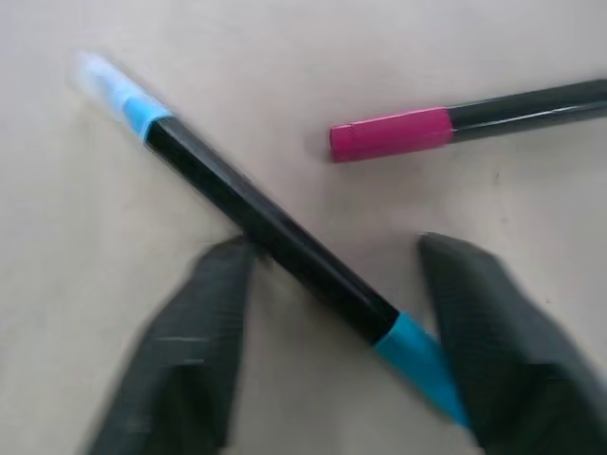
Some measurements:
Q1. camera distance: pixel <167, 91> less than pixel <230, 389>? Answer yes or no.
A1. no

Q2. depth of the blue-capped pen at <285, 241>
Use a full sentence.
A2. The picture puts the blue-capped pen at <285, 241> at a depth of 94 mm.

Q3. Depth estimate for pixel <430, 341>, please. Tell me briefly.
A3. The distance between the lens and pixel <430, 341> is 89 mm.

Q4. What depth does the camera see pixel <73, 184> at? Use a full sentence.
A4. Relative to the camera, pixel <73, 184> sits at a depth of 103 mm.

